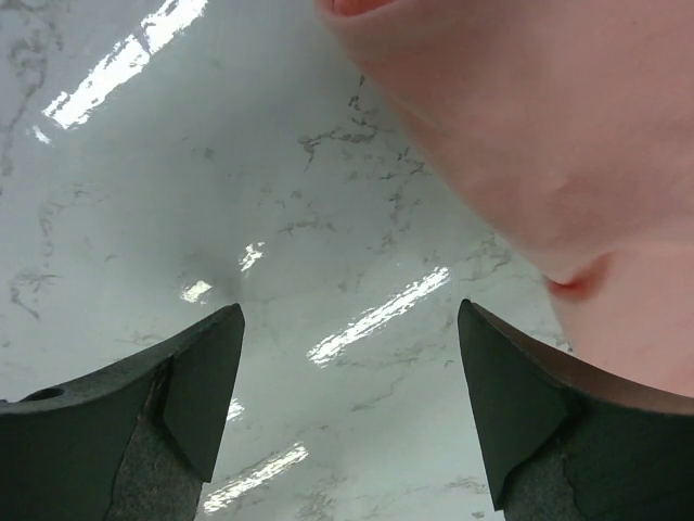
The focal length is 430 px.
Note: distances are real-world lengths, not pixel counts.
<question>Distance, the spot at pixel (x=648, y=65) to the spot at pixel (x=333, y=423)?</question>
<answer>0.184 meters</answer>
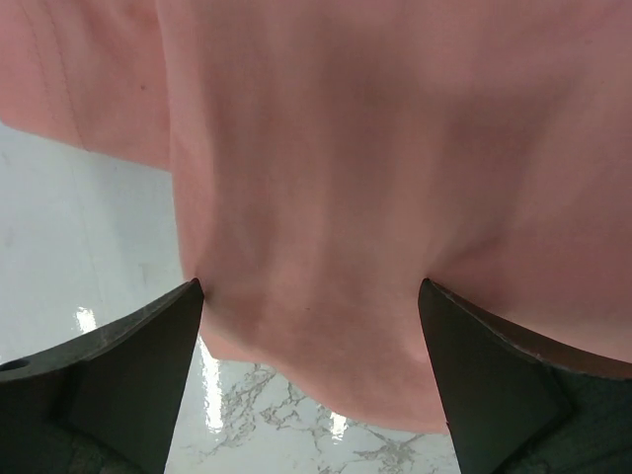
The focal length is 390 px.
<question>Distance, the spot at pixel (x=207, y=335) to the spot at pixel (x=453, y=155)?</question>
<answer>0.126 meters</answer>
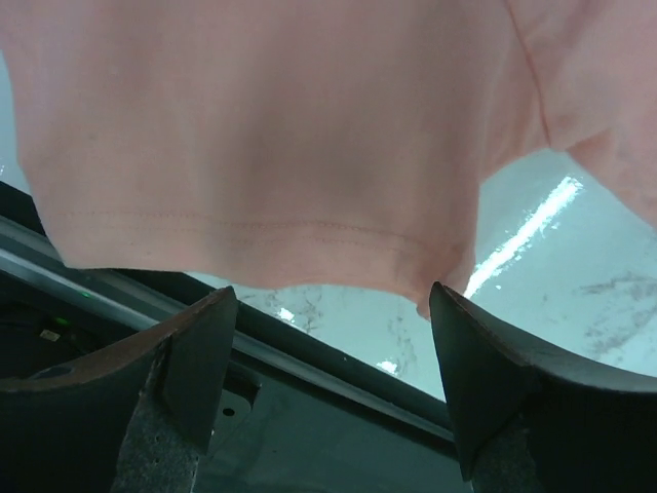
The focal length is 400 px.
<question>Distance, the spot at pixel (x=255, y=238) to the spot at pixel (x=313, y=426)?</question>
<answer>0.120 meters</answer>
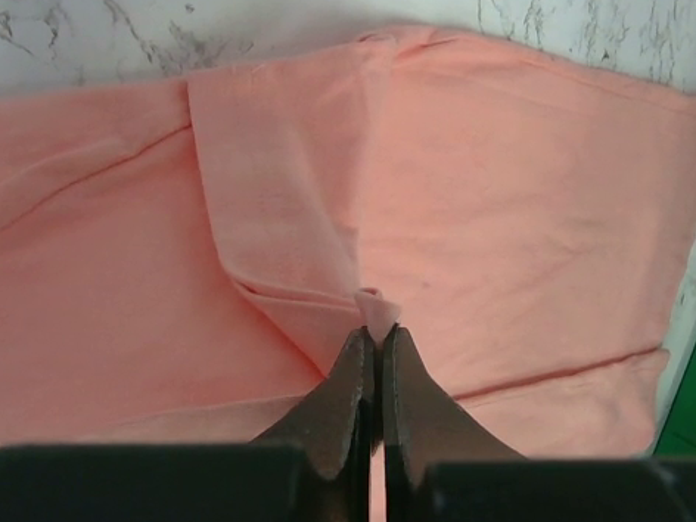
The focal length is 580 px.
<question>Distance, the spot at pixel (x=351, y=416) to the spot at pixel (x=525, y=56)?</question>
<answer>0.292 meters</answer>
